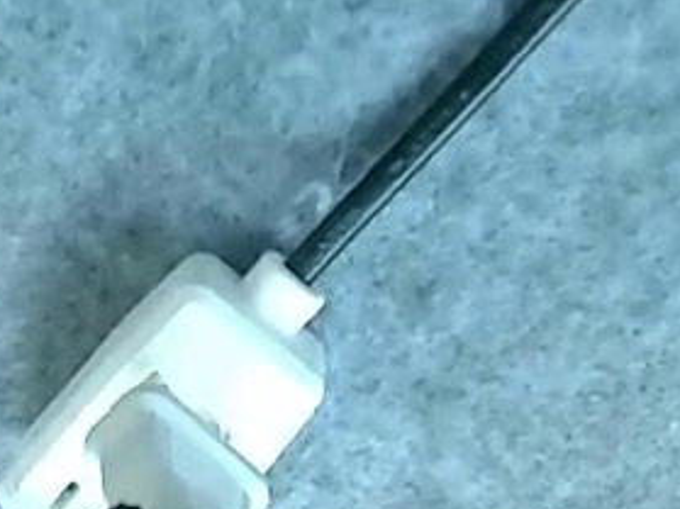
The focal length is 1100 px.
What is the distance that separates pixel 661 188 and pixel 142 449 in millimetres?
84

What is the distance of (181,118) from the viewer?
0.526 ft

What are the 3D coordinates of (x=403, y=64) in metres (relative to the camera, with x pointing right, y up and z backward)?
(0.009, 0.027, -0.158)

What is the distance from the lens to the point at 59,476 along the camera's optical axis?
0.161 meters

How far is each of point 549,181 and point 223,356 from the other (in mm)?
54

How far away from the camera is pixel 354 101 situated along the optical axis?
0.160m

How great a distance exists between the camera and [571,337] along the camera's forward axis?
0.570 feet

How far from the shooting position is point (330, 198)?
0.165 meters

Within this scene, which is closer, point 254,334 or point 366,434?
point 254,334

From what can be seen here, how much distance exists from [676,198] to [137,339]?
81 millimetres

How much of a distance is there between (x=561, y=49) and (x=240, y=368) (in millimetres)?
63

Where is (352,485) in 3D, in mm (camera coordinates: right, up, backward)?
(2, -39, -184)

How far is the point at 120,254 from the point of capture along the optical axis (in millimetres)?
168

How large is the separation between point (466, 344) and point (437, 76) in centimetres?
4.3

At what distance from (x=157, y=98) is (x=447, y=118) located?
4.2 centimetres

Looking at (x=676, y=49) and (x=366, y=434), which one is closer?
(x=676, y=49)

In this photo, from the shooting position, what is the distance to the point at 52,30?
0.509 feet

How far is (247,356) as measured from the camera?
156 millimetres

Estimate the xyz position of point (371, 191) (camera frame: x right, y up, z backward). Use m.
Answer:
(0.005, 0.009, -0.163)

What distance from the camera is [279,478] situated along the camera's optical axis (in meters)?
0.183

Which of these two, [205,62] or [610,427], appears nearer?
[205,62]
